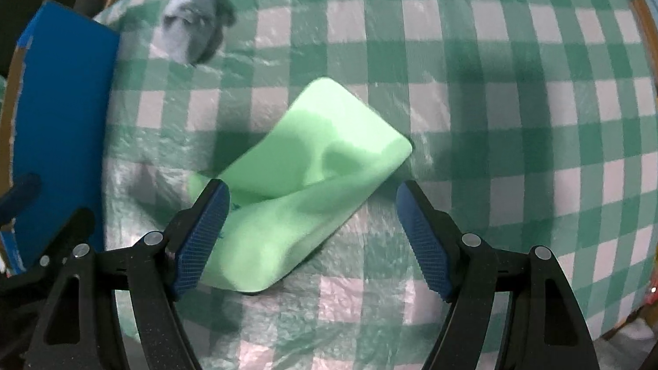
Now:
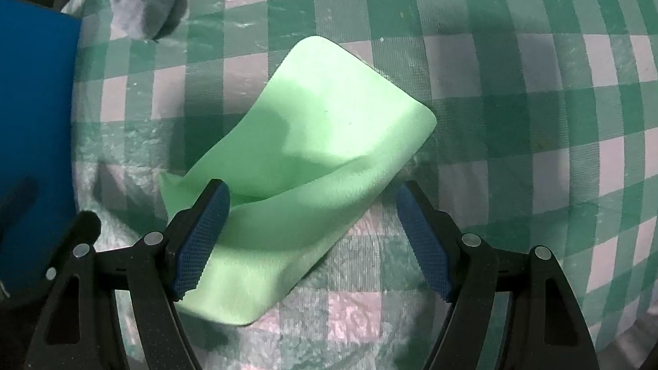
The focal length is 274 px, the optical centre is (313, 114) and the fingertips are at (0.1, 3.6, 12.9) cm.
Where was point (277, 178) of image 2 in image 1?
[289, 184]
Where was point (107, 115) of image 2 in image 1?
[143, 122]
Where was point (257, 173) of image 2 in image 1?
[273, 179]
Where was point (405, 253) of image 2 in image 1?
[383, 249]
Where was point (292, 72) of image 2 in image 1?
[306, 104]
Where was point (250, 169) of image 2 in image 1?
[268, 175]
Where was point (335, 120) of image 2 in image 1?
[336, 143]
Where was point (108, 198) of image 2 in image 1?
[137, 192]
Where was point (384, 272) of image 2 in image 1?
[367, 263]
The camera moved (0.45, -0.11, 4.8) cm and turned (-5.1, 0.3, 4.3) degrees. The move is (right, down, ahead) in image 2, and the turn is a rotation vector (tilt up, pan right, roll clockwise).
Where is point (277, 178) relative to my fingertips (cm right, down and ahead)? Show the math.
Match in image 1: (289, 184)
Lens distortion: small
With the camera's turn undone = (289, 184) rotated by (5.1, -0.3, -4.3) degrees = (292, 160)
Parallax in y = 160 - 178 = -18 px
Pixels from centre = 160 - 114 = 46 px
Depth = (focal length * move down - pixels from centre * move ahead) / parallax = (274 * (-0.11) - 46 * 4.8) / (-18) = (-30.14 - 220.8) / (-18) = -250.94 / (-18) = 13.9 cm
Right of the camera = (x - centre x) * depth / focal length = (277 - 313) * 13.9 / 274 = -1.8 cm
Down from the camera = (y - centre y) * depth / focal length = (178 - 114) * 13.9 / 274 = 3.2 cm
Offset = (right, down, depth) - fingertips = (-1.8, 3.2, 13.9) - (0.1, 3.6, 12.9) = (-1.9, -0.4, 1.0) cm
If I closed now, would that point be between the fingertips? maybe
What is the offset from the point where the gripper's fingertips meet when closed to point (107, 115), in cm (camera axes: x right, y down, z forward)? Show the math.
Match in image 1: (143, 122)
Lens distortion: too large to triangulate
Depth by eye ~ 17.4 cm
Right of the camera ~ -16.5 cm
Down from the camera ~ 0.1 cm
Offset = (right, down, depth) - fingertips = (-16.5, 0.1, 17.4) - (0.1, 3.6, 12.9) = (-16.6, -3.5, 4.5) cm
If I closed now, would that point be between the fingertips? no
